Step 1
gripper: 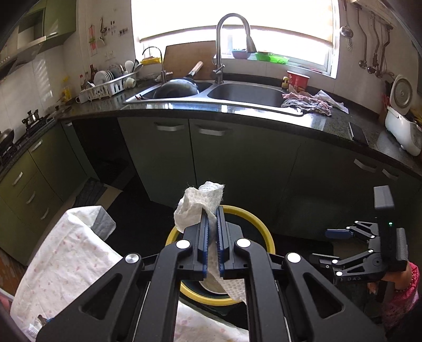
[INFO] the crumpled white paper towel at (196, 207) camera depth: 12 centimeters
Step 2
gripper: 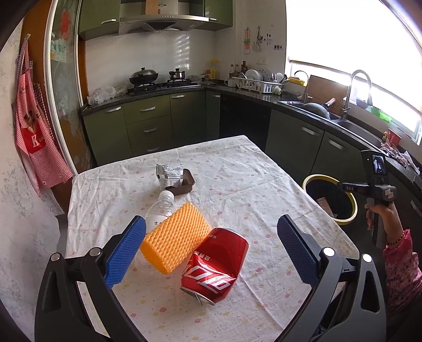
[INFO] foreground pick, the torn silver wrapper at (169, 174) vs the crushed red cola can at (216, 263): the crushed red cola can
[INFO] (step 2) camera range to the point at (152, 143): 159 centimeters
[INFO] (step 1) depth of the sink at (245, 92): 76 centimeters
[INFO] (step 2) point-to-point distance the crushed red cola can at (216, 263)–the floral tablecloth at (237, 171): 29 centimeters
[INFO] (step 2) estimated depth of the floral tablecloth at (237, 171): 45 centimeters
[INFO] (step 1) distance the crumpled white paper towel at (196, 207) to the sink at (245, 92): 81 centimeters
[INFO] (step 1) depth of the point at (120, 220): 106 centimeters
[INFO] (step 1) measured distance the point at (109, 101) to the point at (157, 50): 53 centimeters
